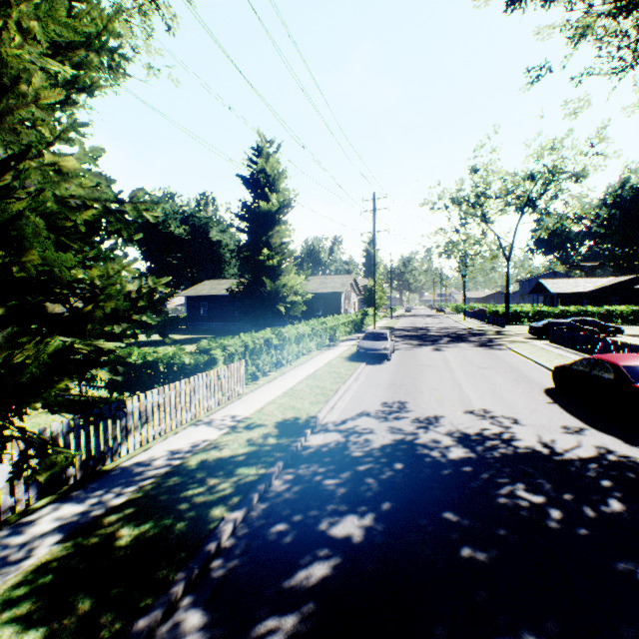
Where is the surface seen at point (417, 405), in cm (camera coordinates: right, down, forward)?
(320, 281, 1040)

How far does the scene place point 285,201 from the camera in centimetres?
3291

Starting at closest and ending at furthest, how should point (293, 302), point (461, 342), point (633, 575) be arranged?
point (633, 575), point (461, 342), point (293, 302)

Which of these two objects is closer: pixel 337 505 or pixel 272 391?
pixel 337 505

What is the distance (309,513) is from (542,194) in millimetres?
45687

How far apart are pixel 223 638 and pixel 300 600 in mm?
861

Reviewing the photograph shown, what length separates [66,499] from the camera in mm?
5465

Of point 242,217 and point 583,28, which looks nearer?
point 583,28

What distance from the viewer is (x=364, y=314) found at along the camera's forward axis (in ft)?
123

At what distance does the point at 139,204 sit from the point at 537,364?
1891 centimetres

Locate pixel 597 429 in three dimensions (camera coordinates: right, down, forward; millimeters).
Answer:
(7248, 2876, 8328)

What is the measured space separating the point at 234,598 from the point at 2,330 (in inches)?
174

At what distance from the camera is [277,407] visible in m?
10.1

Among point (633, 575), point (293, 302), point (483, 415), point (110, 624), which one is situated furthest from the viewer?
point (293, 302)

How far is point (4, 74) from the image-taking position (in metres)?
4.35

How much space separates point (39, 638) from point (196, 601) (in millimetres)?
1458

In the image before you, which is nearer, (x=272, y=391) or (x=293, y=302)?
(x=272, y=391)

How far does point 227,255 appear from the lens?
5481 centimetres

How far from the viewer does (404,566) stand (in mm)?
4105

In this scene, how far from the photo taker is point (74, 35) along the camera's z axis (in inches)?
168

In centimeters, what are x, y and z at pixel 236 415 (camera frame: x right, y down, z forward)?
(-246, 285, 944)

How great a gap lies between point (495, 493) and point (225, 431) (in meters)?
6.14

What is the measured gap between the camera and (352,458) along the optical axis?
6969 mm
